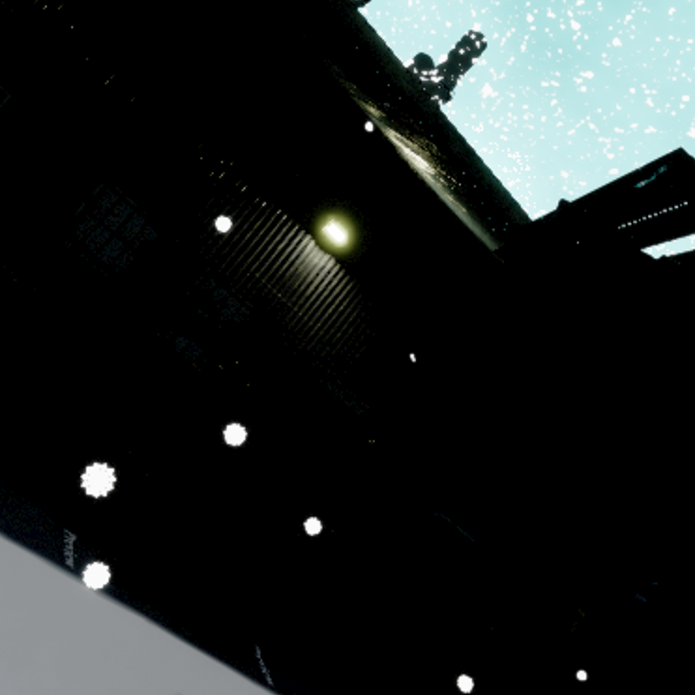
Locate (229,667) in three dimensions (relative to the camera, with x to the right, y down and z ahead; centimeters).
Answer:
(-120, 308, 614)

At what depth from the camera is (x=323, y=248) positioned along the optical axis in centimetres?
1234

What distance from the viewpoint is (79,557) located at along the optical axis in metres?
5.64

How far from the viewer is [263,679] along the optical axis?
6.55 metres

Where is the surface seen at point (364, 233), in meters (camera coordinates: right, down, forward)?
(0.30, -2.53, 12.69)

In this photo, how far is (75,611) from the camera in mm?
4827

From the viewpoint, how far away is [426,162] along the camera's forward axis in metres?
8.58

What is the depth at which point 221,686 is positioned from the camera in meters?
5.70

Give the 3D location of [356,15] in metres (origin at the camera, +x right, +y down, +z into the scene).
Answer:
(0.07, -3.15, 5.37)

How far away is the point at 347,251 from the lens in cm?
1261

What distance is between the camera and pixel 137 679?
4748mm

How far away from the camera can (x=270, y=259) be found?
1189 centimetres
